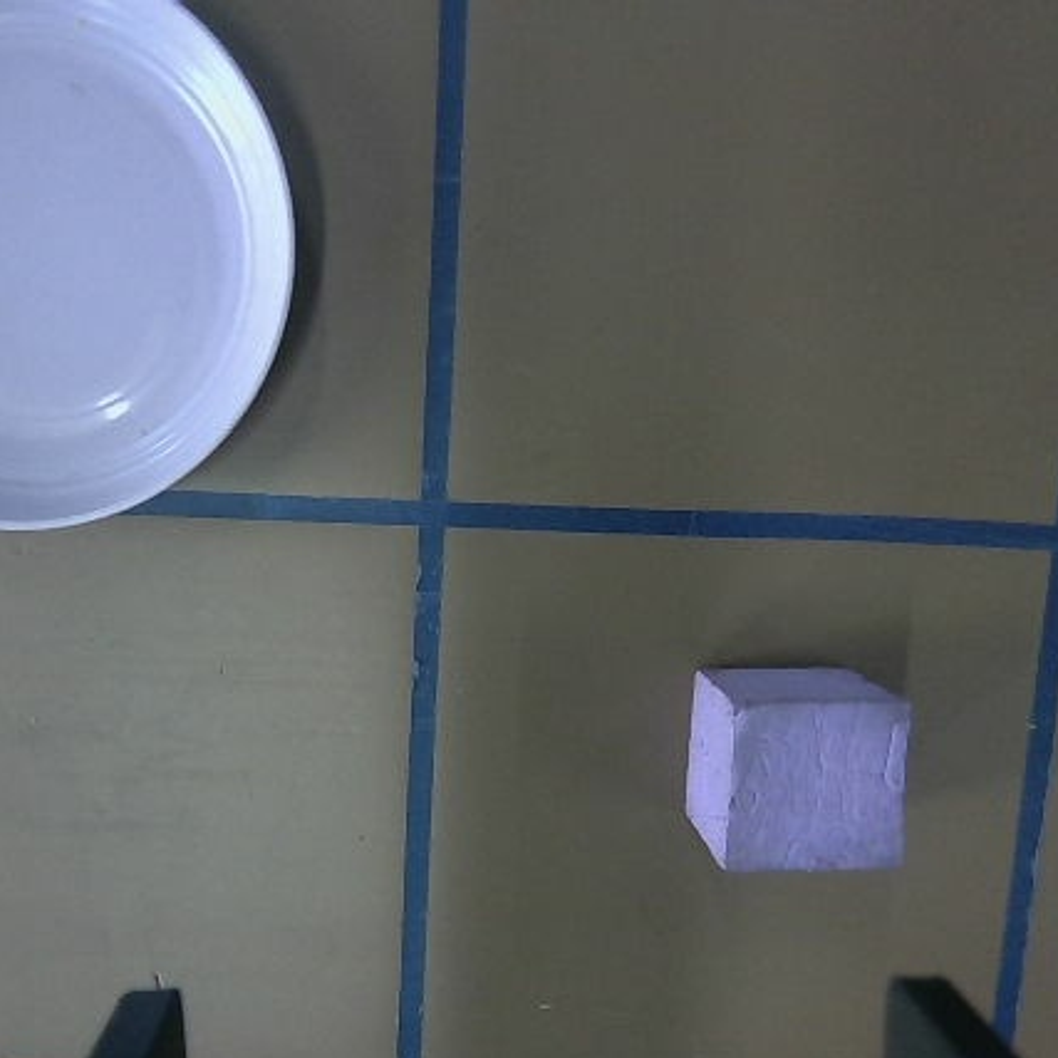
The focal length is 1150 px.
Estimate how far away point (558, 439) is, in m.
0.429
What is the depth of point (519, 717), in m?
0.445
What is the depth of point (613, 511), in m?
0.433
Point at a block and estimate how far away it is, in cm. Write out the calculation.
Position in the image: (796, 749)
Opposite edges: (690, 770), (903, 770)
Span in the image = 903 - 690 = 213 px
Actual span ≈ 7.5 cm
Distance from the camera = focal length × actual span / span in the image = 1150 × 7.5 / 213 = 40.5 cm
